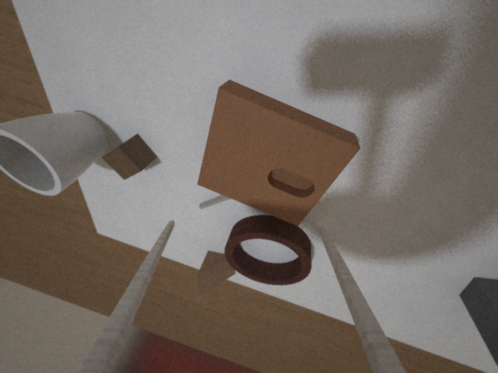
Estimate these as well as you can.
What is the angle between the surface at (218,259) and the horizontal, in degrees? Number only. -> 90
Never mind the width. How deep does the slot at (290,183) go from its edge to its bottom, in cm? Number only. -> 1.1
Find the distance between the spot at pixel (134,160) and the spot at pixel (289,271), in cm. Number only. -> 20.2
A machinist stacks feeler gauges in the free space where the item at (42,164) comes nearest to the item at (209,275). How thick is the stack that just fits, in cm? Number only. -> 16.1
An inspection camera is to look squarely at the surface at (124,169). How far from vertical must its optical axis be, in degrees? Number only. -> 0
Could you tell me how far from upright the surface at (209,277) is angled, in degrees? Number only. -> 43
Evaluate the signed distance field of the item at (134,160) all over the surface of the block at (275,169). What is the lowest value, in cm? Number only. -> 5.0
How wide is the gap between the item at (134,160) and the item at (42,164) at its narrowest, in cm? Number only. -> 0.8
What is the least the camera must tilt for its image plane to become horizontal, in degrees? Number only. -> 40
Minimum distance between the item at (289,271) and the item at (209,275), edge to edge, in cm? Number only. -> 1.2
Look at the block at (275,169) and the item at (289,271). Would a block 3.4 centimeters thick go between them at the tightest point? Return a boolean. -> False
